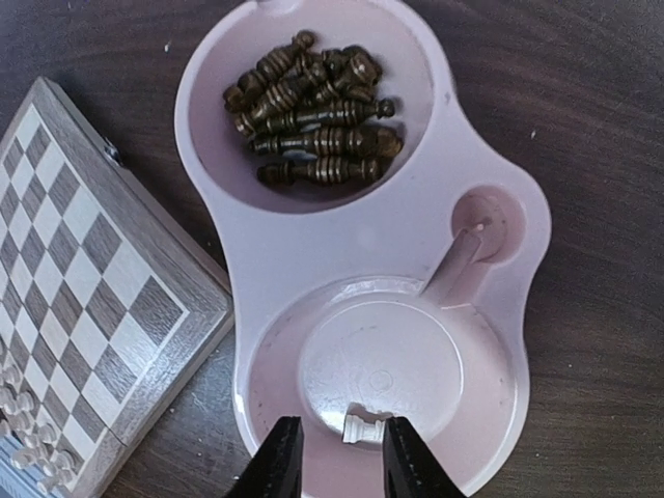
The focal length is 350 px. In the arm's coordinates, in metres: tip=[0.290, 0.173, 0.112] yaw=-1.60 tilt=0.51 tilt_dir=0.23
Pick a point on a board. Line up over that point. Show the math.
Board: at (116, 306)
Where the gripper would land: (366, 359)
Gap right in the image ≈ -0.152 m
Gap up in the image ≈ 0.027 m
Image right, in the arm's axes = (cos(yaw), sin(yaw)) = (cos(-1.60), sin(-1.60)) = (-0.029, -1.000)
Image up, in the arm's axes = (-sin(yaw), cos(yaw)) = (1.000, -0.029)
Move = gap right × image right + gap up × image up = -0.152 × (-0.029, -1.000) + 0.027 × (1.000, -0.029) = (0.031, 0.151) m
New position = tip + move = (0.290, 0.173) + (0.031, 0.151) = (0.321, 0.324) m
Distance to move = √(0.031² + 0.151²) = 0.154 m
Already lined up (within 0.02 m)? 0.154 ≥ 0.02, so no
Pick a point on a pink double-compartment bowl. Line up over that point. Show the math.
Pink double-compartment bowl: at (371, 267)
Where the gripper would land: (366, 359)
Gap right in the image ≈ 0.007 m
Gap up in the image ≈ 0.049 m
Image right, in the arm's axes = (cos(yaw), sin(yaw)) = (cos(-1.60), sin(-1.60)) = (-0.029, -1.000)
Image up, in the arm's axes = (-sin(yaw), cos(yaw)) = (1.000, -0.029)
Move = gap right × image right + gap up × image up = 0.007 × (-0.029, -1.000) + 0.049 × (1.000, -0.029) = (0.049, -0.008) m
New position = tip + move = (0.290, 0.173) + (0.049, -0.008) = (0.339, 0.165) m
Distance to move = √(0.049² + (-0.008)²) = 0.050 m
Already lined up (within 0.02 m)? 0.050 ≥ 0.02, so no
